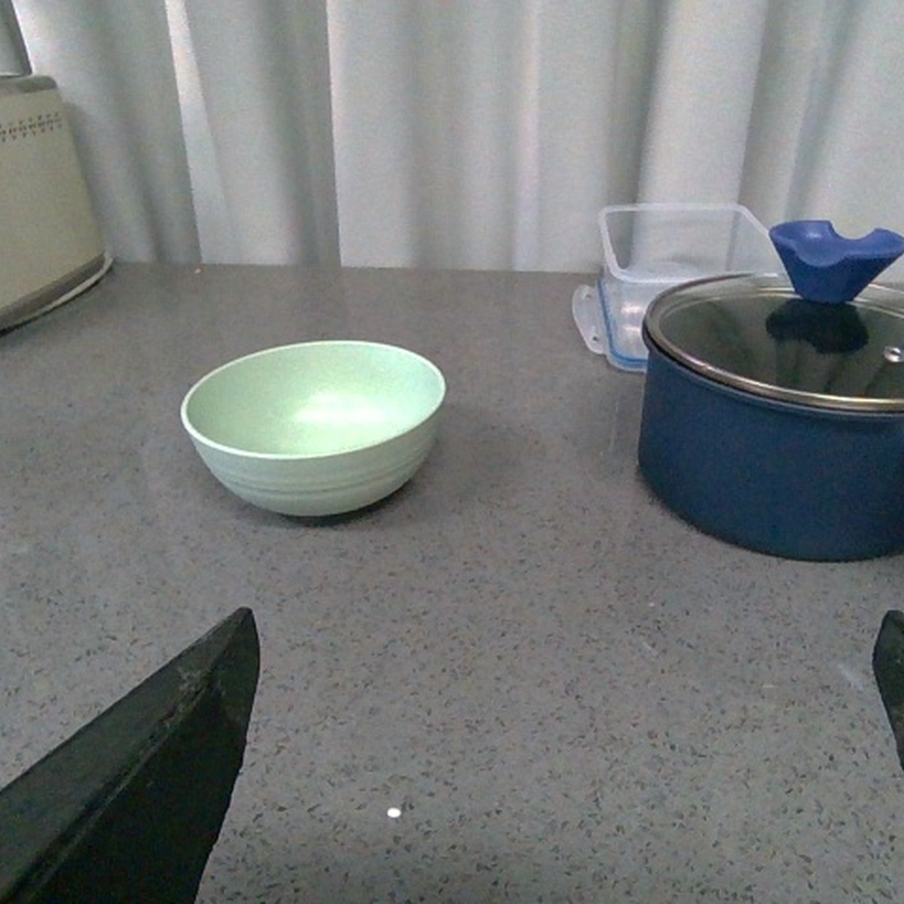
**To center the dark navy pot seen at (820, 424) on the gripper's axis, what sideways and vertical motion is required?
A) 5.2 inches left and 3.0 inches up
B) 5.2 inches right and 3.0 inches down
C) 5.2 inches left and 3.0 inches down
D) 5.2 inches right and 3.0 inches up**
B)

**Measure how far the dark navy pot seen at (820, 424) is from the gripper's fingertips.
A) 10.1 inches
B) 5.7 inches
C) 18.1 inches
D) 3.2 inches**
A)

